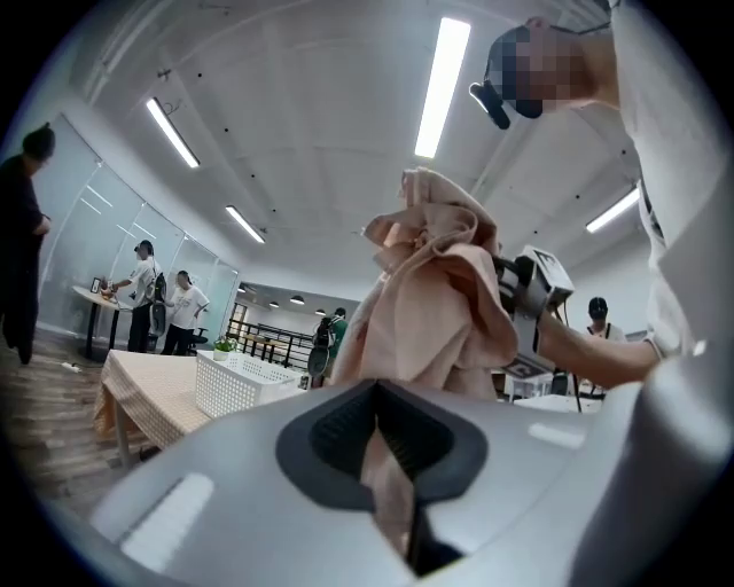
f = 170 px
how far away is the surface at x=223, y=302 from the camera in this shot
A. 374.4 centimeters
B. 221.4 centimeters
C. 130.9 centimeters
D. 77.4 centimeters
A. 374.4 centimeters

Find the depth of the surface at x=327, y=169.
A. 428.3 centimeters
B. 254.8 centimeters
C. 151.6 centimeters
B. 254.8 centimeters

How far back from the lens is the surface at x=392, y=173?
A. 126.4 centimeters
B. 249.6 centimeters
B. 249.6 centimeters

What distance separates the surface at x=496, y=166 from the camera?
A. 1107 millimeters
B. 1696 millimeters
B. 1696 millimeters

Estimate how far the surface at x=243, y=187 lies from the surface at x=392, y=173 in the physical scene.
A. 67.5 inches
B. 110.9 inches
B. 110.9 inches

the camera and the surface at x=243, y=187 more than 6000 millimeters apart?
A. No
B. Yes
A. No

